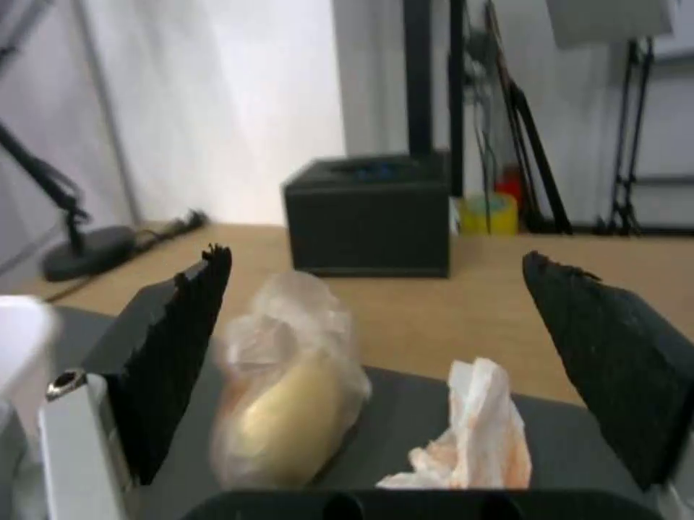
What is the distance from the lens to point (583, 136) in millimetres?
2288

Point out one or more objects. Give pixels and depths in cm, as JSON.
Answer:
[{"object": "tissue", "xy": [477, 440], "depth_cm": 18.9}]

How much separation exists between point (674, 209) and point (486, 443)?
9.628 ft

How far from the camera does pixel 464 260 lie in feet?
1.38

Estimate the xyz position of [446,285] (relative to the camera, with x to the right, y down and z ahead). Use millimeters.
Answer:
(105, 19, 381)

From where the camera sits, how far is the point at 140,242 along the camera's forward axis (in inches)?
26.05

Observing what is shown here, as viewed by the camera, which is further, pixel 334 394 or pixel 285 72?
pixel 285 72

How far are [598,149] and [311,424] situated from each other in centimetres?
271.9

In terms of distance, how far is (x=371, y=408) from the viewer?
0.835ft

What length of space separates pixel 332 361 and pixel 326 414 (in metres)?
0.02

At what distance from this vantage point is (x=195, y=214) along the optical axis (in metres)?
0.71

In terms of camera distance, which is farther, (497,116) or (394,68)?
(497,116)

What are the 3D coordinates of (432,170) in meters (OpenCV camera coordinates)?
(0.093, -0.076, 0.393)

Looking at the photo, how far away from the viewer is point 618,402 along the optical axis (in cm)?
8.1

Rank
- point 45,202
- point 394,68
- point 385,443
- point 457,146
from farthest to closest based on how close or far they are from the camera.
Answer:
point 457,146, point 45,202, point 394,68, point 385,443

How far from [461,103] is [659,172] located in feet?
6.57

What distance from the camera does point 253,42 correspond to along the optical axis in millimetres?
578

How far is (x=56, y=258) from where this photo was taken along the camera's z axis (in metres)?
0.58
